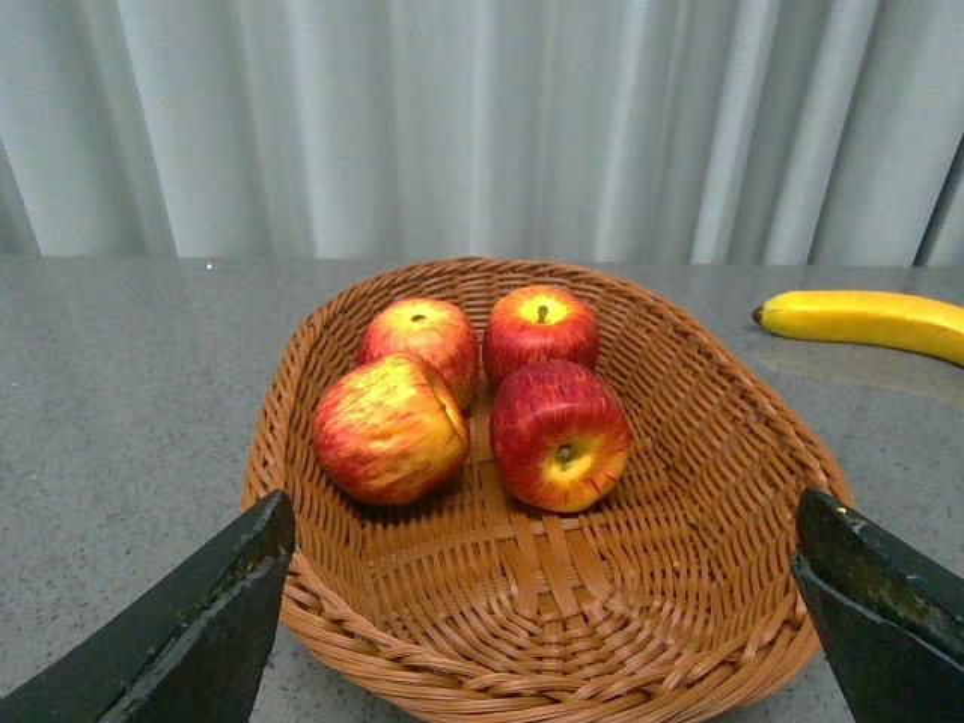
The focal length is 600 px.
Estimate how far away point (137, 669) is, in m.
0.06
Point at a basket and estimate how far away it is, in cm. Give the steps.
Location: (601, 604)
Endpoints: (244, 491), (848, 491)
Size in the image = 848 - 244 = 604 px
Real size ≈ 23.1 cm
Depth = focal length * real size / size in the image = 600 * 23.1 / 604 = 22.9 cm
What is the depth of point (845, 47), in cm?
54.1
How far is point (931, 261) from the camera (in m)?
0.65
